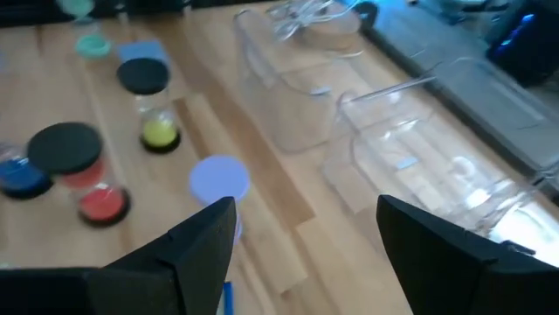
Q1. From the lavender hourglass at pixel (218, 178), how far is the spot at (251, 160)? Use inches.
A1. They're about 5.3in apart.

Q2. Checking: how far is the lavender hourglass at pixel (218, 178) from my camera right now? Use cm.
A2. The depth is 21.3cm.

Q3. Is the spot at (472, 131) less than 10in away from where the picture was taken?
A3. No.

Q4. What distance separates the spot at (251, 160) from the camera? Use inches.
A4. About 13.6in.

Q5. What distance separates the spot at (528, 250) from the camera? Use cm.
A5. The camera is 32.9cm from the spot at (528, 250).

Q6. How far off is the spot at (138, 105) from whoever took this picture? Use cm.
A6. Roughly 28.2cm.

